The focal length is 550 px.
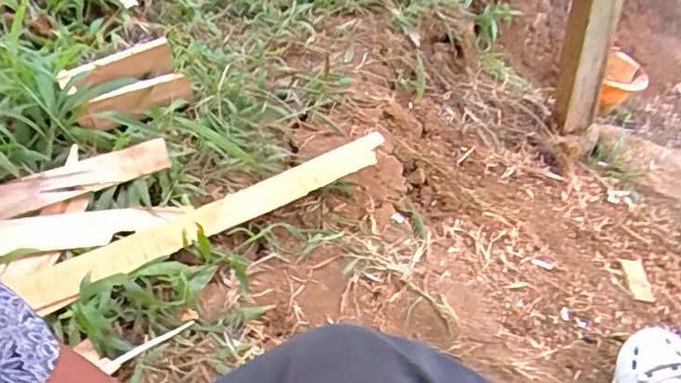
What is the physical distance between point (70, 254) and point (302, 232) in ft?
1.069

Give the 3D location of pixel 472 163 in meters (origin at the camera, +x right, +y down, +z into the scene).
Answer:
(0.276, -0.059, 1.142)

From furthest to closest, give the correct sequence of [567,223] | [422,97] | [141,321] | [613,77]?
1. [613,77]
2. [422,97]
3. [567,223]
4. [141,321]

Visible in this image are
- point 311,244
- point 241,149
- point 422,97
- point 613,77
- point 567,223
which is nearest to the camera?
point 311,244

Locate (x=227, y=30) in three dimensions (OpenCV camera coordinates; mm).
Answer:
(-264, -378, 1287)

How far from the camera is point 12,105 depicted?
87.5 centimetres

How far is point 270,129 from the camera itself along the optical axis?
98.7 centimetres

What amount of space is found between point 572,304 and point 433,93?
0.562 metres

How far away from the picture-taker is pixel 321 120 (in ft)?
3.335

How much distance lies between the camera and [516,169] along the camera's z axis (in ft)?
3.812

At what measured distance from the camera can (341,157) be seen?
88.8 cm

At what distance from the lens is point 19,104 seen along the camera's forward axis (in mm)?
876

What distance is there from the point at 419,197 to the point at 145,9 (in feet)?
2.773

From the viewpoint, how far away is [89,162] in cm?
85.2

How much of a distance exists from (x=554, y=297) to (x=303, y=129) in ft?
1.692

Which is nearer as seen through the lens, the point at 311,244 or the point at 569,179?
the point at 311,244

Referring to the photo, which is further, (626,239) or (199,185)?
(626,239)

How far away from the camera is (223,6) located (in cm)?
134.9

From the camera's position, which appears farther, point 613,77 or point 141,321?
point 613,77

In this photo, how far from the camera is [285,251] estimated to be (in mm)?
816

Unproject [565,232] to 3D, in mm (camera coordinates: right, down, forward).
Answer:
(439, 80, 1068)

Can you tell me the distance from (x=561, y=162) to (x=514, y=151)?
105 mm

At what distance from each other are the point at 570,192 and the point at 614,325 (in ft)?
1.190
